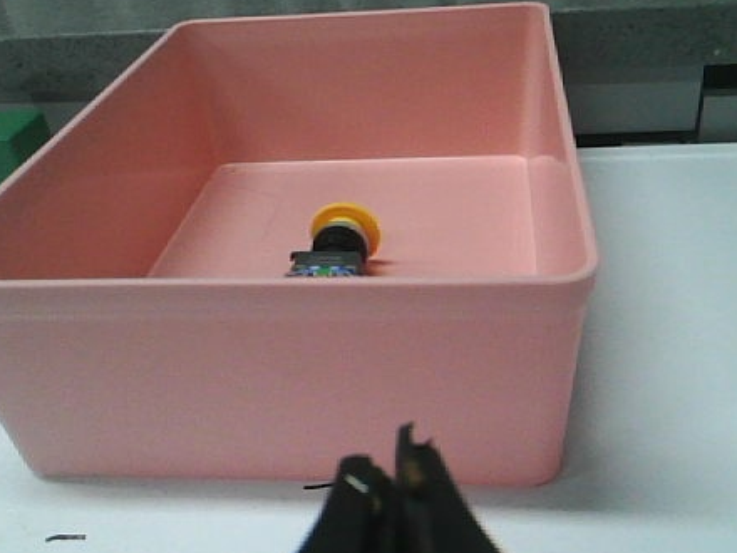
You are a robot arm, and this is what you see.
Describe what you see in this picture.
Dark gripper tips point toward an open pink bin on a white surface, and inside the bin lies a single part with a round yellow top and a black body.

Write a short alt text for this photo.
A pink plastic bin on a white surface with a yellow-topped push button inside it.

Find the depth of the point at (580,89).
22.0 inches

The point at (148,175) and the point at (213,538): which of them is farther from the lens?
the point at (148,175)

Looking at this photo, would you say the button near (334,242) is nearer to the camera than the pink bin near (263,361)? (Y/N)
N

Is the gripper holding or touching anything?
No, the dark gripper tips at the bottom of the photo appear closed and empty.

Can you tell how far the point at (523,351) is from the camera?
10.8 inches

